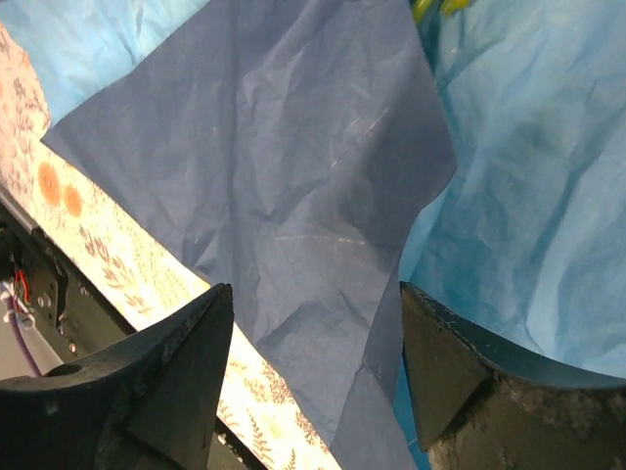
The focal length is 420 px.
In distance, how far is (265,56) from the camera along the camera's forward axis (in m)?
0.169

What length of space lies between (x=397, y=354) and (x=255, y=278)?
0.086m

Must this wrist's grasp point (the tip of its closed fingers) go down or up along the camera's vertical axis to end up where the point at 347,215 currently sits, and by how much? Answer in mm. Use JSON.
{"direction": "up", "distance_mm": 28}

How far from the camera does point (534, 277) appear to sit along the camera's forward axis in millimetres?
164

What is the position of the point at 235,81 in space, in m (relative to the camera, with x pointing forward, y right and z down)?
(0.186, -0.034, -0.067)

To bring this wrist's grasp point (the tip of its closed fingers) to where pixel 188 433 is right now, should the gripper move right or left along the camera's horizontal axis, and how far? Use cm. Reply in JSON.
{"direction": "left", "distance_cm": 2.9}

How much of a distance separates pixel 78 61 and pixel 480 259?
28.6cm

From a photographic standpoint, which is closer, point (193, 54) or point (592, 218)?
point (592, 218)

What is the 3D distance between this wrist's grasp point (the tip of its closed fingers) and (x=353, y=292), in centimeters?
3.8

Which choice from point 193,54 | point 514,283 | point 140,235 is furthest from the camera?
point 140,235

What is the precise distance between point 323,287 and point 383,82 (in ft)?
0.299

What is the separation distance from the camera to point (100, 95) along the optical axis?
0.254 m

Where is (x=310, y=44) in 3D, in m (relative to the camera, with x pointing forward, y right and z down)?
(0.157, -0.001, -0.070)

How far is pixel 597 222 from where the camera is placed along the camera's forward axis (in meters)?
0.148

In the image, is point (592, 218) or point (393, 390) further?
point (393, 390)

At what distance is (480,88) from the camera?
0.491 feet

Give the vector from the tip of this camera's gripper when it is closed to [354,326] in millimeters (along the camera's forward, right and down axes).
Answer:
(36, 18, 20)

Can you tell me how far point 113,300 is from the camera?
36.2 centimetres

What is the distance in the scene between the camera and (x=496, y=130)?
6.01 inches

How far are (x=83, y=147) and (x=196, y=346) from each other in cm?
23.6

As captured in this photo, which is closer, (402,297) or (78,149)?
(402,297)

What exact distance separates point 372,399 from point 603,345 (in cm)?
9.3

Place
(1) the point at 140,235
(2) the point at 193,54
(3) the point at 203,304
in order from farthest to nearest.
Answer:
1. (1) the point at 140,235
2. (2) the point at 193,54
3. (3) the point at 203,304

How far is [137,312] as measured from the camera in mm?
344

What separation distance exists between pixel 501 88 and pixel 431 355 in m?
0.099

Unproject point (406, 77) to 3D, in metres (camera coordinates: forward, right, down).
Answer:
(0.143, 0.032, -0.053)

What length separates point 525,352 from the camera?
8.4cm
